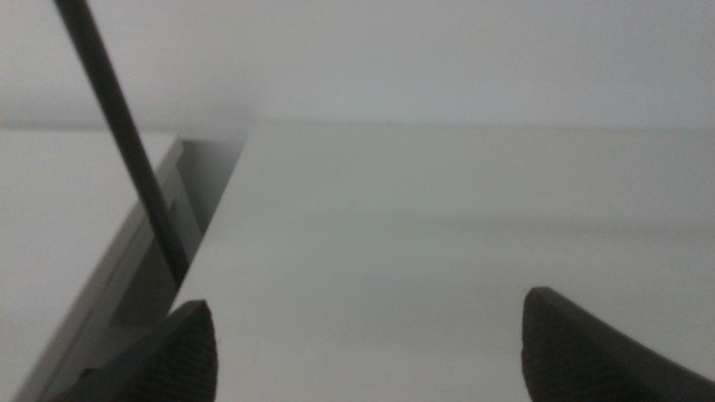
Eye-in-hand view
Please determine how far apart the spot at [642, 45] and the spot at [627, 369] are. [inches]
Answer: about 21.7 inches
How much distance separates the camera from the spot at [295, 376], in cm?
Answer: about 37.2 centimeters
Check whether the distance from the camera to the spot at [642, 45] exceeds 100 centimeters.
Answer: no
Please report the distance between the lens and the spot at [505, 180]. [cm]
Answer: about 53.4 centimeters
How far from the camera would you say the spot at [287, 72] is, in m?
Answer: about 0.592 meters
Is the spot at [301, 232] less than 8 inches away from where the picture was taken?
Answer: no
